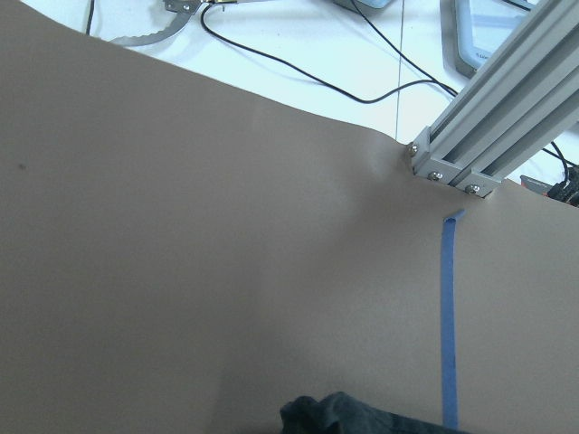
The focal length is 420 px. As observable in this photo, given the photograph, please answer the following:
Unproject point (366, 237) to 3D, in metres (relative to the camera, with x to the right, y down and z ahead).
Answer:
(0.053, 0.012, 0.288)

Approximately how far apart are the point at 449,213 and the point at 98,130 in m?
0.253

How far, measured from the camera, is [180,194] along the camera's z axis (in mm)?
263

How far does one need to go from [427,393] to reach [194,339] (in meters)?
0.138

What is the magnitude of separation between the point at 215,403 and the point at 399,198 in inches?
7.45

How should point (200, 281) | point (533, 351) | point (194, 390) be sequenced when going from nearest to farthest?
point (194, 390)
point (200, 281)
point (533, 351)

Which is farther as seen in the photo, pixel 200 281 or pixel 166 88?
pixel 166 88

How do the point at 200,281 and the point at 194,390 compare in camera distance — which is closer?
the point at 194,390

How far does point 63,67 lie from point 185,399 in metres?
0.229

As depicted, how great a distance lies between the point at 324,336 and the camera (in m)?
0.246

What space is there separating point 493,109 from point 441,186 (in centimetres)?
7.6

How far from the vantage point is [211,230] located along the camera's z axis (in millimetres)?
258

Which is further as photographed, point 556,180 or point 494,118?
point 556,180

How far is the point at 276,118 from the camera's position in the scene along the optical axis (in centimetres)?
31.5

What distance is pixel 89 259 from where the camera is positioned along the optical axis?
9.01 inches

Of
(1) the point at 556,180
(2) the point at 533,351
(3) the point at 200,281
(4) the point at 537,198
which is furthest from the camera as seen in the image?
(1) the point at 556,180

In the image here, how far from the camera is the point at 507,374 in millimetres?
268

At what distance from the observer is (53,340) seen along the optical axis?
20.6cm

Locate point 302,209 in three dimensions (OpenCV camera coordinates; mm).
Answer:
(9, -7, 284)

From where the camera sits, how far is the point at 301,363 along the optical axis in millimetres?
235

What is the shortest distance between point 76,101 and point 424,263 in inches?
10.08

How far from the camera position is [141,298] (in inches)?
8.93

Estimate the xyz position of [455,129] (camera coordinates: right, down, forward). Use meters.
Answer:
(0.111, -0.060, 0.283)
